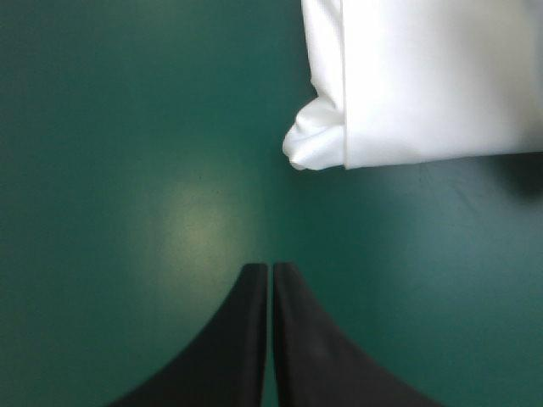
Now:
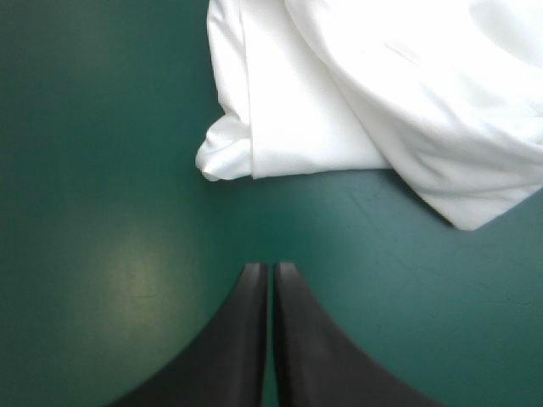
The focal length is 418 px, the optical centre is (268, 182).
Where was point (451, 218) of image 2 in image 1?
out of view
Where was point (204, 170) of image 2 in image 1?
[291, 158]
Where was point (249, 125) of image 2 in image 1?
[343, 110]
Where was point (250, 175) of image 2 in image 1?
[342, 166]
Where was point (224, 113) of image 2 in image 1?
[317, 95]
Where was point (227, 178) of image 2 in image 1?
[316, 168]
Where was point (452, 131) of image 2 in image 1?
out of view
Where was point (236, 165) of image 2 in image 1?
[326, 155]
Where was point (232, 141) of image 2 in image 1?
[324, 128]
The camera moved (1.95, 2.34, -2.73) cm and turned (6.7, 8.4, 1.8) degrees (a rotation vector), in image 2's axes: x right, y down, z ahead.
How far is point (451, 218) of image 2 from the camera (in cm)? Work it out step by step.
In image 1: out of view, so can't triangulate
Estimated depth ≈ 27.6 cm
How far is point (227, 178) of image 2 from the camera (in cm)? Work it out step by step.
In image 1: (316, 168)
Lens distortion: small
Without the rotation = (316, 168) rotated by (-6.7, -8.4, -1.8) degrees = (255, 216)
Parallax in y = 216 - 178 = 38 px
Pixels from centre = 216 - 182 = 34 px
Depth = (focal length × move down - pixels from centre × move ahead) / parallax = (418 × 2.34 - 34 × (-2.73)) / 38 = (978.12 - (-92.82)) / 38 = 1070.94 / 38 = 28.2 cm
